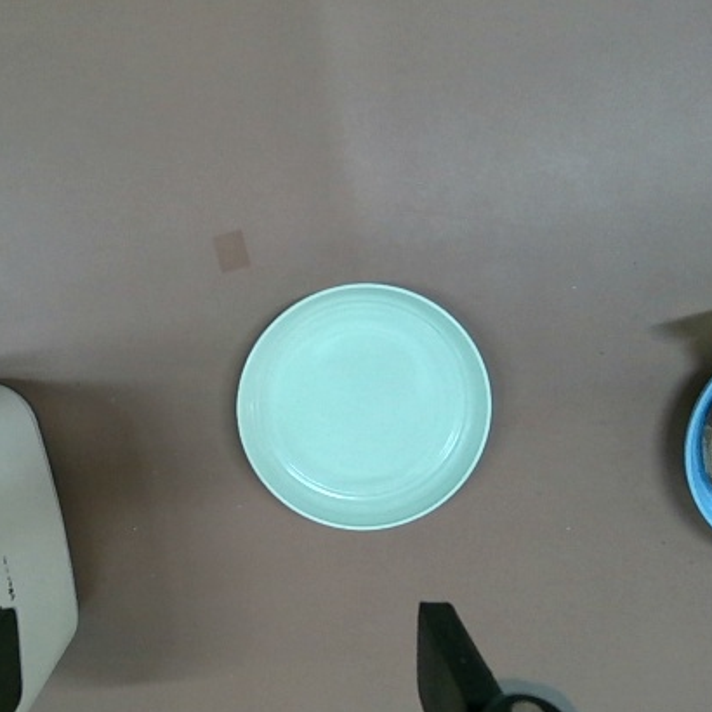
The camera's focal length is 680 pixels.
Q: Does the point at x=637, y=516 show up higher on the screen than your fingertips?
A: Yes.
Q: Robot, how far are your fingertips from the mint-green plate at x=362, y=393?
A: 39.2 cm away.
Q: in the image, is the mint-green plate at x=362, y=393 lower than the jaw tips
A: No.
